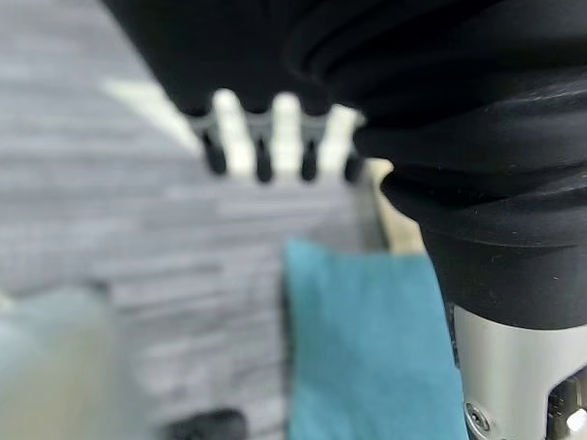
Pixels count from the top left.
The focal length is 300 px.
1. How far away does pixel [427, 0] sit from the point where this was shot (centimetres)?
5.3 cm
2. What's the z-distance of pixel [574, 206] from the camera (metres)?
0.071 m
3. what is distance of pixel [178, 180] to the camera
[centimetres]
62.2 cm
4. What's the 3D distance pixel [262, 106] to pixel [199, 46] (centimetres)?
3.3 cm
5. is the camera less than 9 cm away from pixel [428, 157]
yep
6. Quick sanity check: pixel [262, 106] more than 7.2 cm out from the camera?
yep
